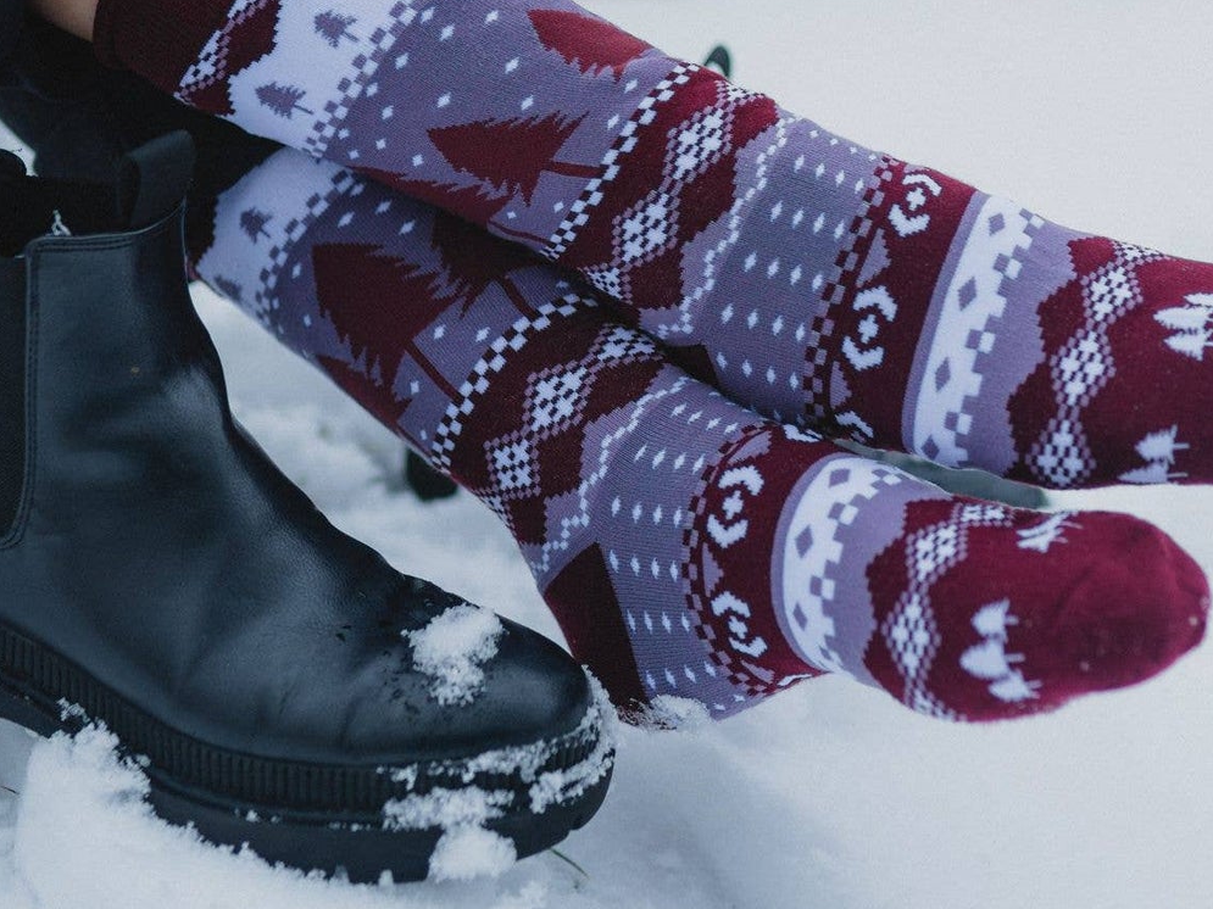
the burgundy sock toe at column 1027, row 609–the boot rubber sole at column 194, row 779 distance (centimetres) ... 25.0
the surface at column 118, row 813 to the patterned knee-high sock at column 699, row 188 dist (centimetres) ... 26.1
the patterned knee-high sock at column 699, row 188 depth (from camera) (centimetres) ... 69.9
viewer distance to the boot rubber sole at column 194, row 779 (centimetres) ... 63.2
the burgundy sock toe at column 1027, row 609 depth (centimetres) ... 59.0
